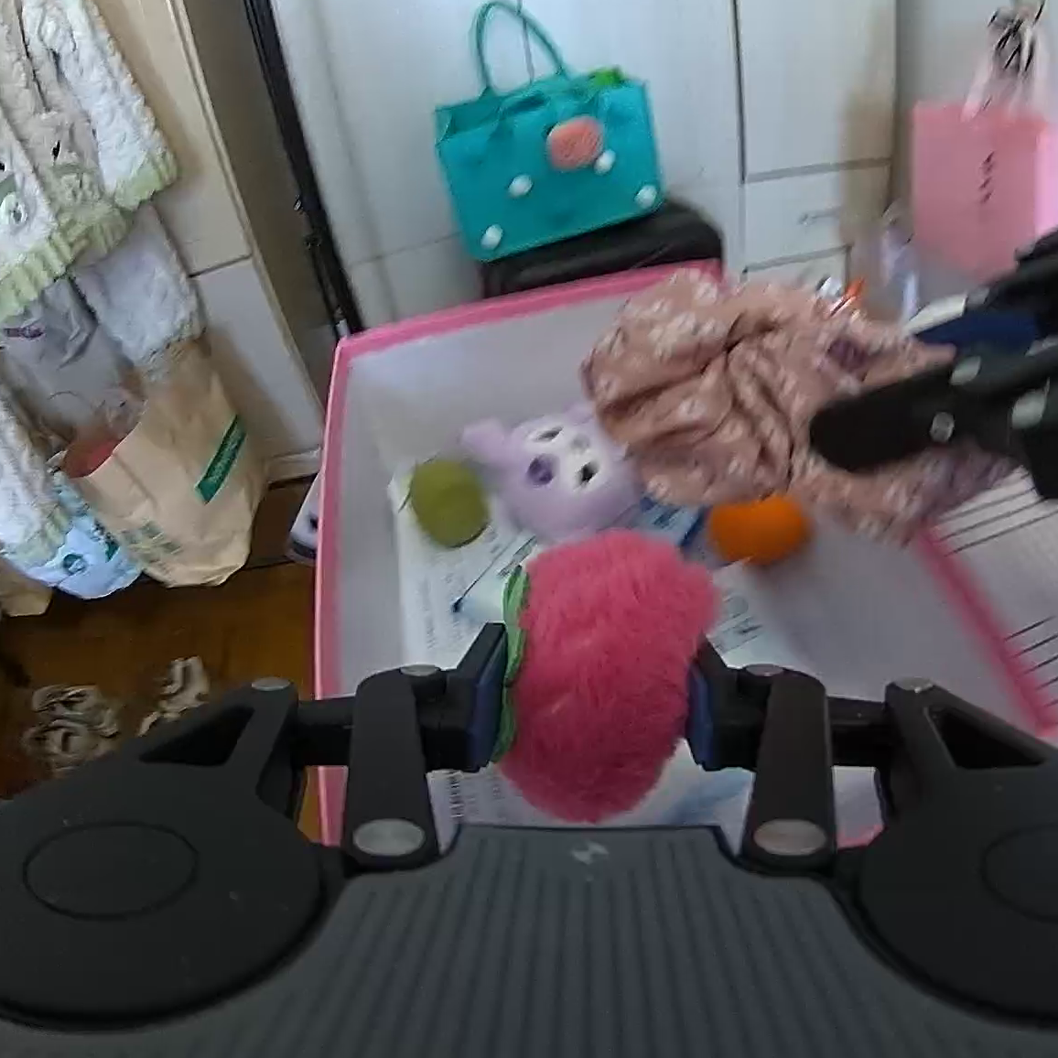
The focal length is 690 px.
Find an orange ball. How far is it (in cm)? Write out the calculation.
Location: (771, 530)
Edge pixels: (710, 541), (810, 524)
Apparent size = √((810 − 710)² + (541 − 524)²) = 101 px
True size ≈ 4.8 cm
Depth = focal length × true size ÷ apparent size = 690 × 4.8 ÷ 101 = 32.8 cm
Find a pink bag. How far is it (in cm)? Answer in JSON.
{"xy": [990, 167], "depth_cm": 82.7}
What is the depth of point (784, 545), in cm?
30.7
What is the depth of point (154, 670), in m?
1.065
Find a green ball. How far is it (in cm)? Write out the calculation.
Location: (446, 497)
Edge pixels: (432, 459), (465, 543)
Apparent size = √((465 − 432)² + (543 − 459)²) = 90 px
True size ≈ 4.8 cm
Depth = focal length × true size ÷ apparent size = 690 × 4.8 ÷ 90 = 36.8 cm
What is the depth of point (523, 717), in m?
0.122
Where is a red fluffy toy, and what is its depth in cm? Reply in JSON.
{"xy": [614, 617], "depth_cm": 12.8}
